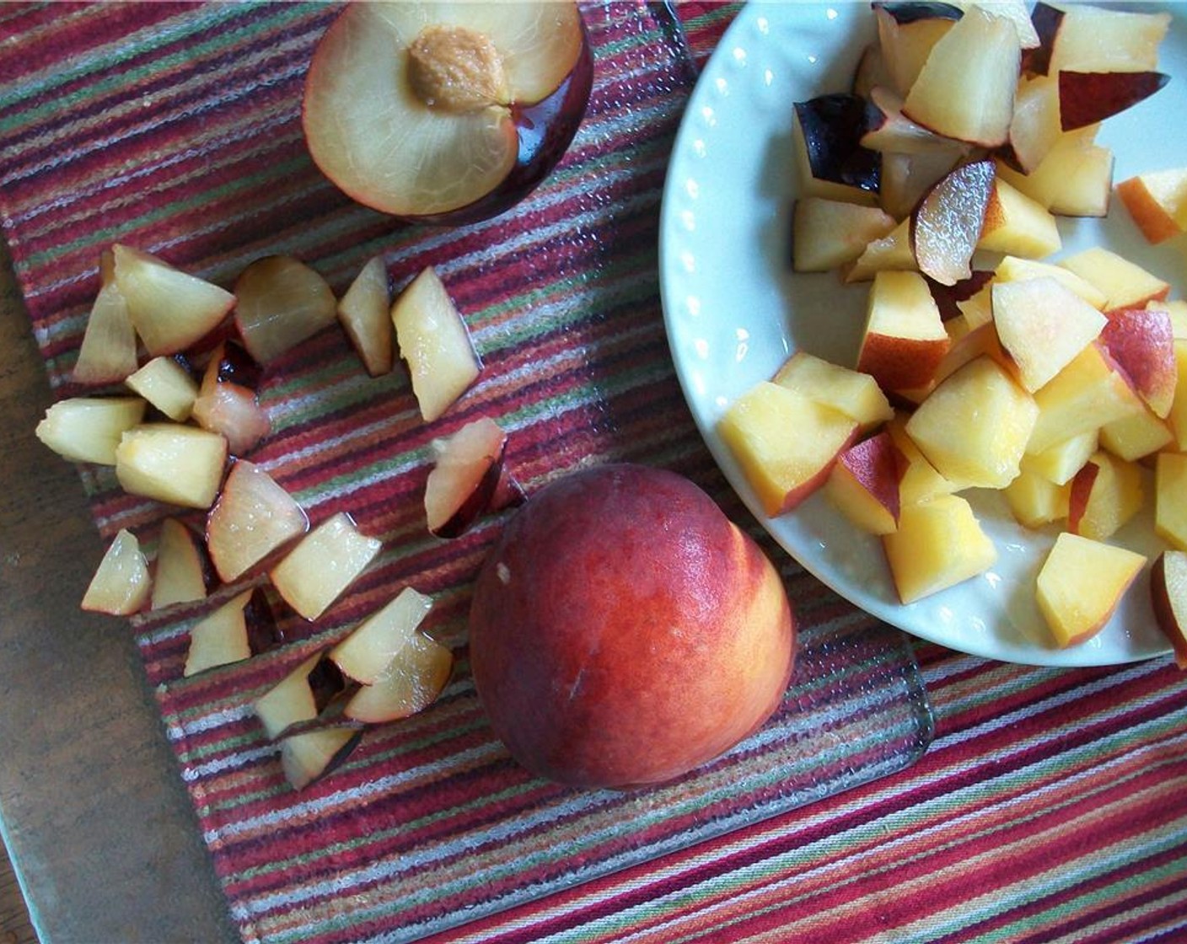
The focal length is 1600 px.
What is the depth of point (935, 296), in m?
0.373
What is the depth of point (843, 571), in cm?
37.5
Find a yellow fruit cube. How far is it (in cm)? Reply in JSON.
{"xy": [783, 443], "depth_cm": 36.4}
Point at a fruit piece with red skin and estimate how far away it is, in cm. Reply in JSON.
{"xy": [625, 630], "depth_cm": 33.9}
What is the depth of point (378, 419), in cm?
38.5
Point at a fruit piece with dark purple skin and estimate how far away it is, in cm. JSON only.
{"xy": [952, 222], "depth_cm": 36.6}
